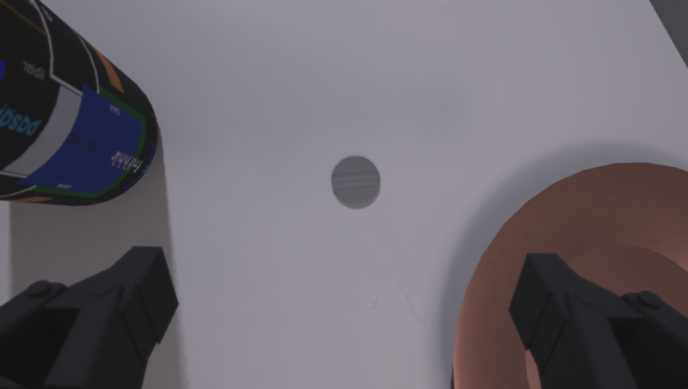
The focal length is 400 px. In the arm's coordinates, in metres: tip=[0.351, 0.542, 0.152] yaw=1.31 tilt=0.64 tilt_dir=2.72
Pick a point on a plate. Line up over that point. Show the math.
Plate: pixel (596, 238)
Going straight down, the gripper lands at: (325, 257)
Gap right in the image ≈ 0.138 m
Gap up in the image ≈ 0.011 m
Image right, in the arm's axes = (cos(yaw), sin(yaw)) = (cos(1.31), sin(1.31)) = (0.258, 0.966)
Image up, in the arm's axes = (-sin(yaw), cos(yaw)) = (-0.966, 0.258)
Move = gap right × image right + gap up × image up = 0.138 × (0.258, 0.966) + 0.011 × (-0.966, 0.258) = (0.025, 0.136) m
Goal = tip + move = (0.351, 0.542) + (0.025, 0.136) = (0.376, 0.678) m
Distance to move = √(0.025² + 0.136²) = 0.138 m
Lined up before moving (within 0.02 m)? 0.138 ≥ 0.02, so no
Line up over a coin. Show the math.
Coin: pixel (355, 180)
Going straight down, the gripper lands at: (325, 257)
Gap right in the image ≈ 0.013 m
Gap up in the image ≈ 0.039 m
Image right, in the arm's axes = (cos(yaw), sin(yaw)) = (cos(1.31), sin(1.31)) = (0.258, 0.966)
Image up, in the arm's axes = (-sin(yaw), cos(yaw)) = (-0.966, 0.258)
Move = gap right × image right + gap up × image up = 0.013 × (0.258, 0.966) + 0.039 × (-0.966, 0.258) = (-0.034, 0.023) m
Goal = tip + move = (0.351, 0.542) + (-0.034, 0.023) = (0.317, 0.565) m
Distance to move = √((-0.034)² + 0.023²) = 0.041 m
Lined up before moving (within 0.02 m)? 0.041 ≥ 0.02, so no
